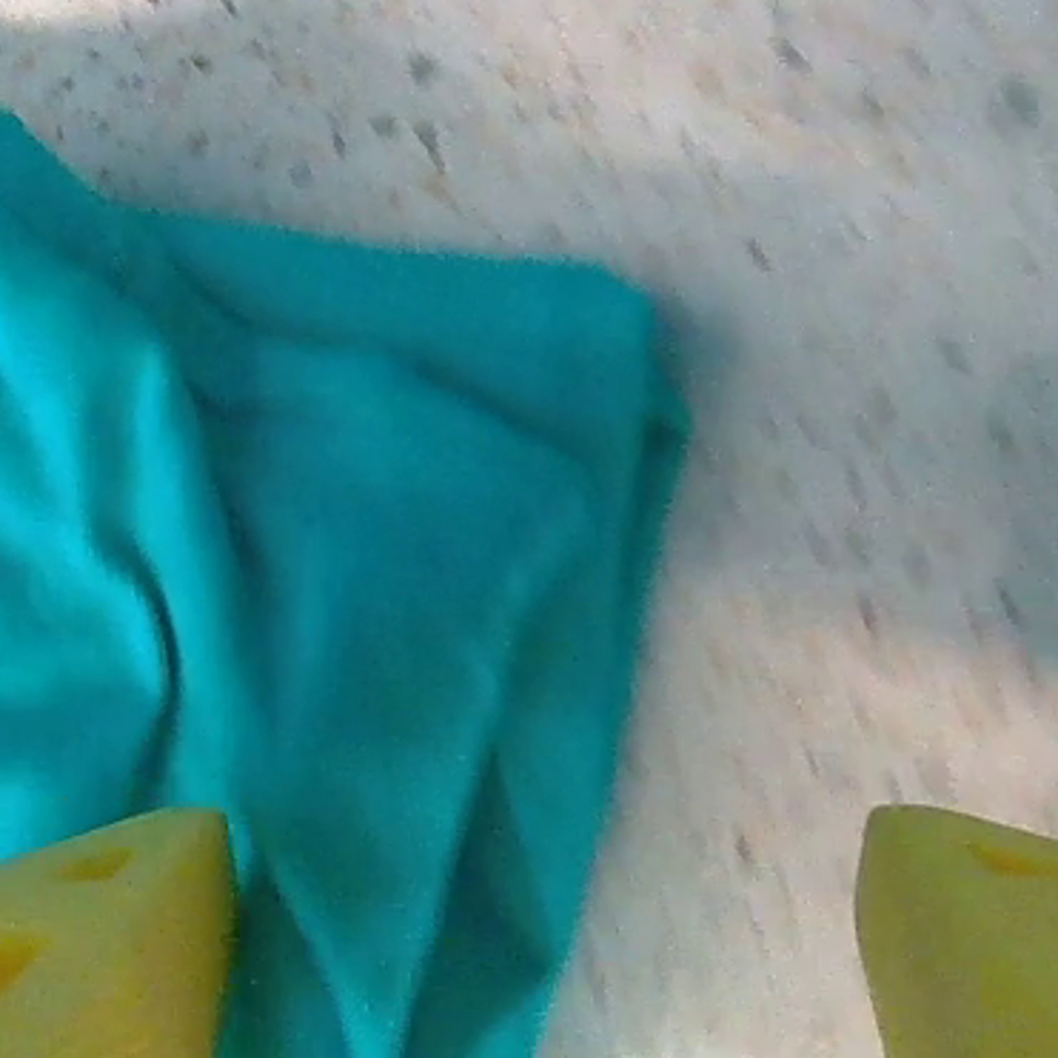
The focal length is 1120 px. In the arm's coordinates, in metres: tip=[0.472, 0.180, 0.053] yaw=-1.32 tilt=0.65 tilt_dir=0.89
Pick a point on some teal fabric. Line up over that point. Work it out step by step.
Teal fabric: at (47, 509)
Going straight down, the gripper lands at: (685, 759)
Offset right in the picture ≈ -0.053 m
Offset up in the picture ≈ 0.030 m
Picture right, in the arm's axes = (cos(yaw), sin(yaw)) = (cos(-1.32), sin(-1.32)) = (0.248, -0.969)
Picture up, in the arm's axes = (-sin(yaw), cos(yaw)) = (0.969, 0.248)
Move = offset right × picture right + offset up × picture up = -0.053 × (0.248, -0.969) + 0.030 × (0.969, 0.248) = (0.016, 0.059) m
New position = tip + move = (0.472, 0.180) + (0.016, 0.059) = (0.488, 0.239) m
Length of the move = √(0.016² + 0.059²) = 0.061 m
Already lined up (within 0.02 m)? 0.061 ≥ 0.02, so no
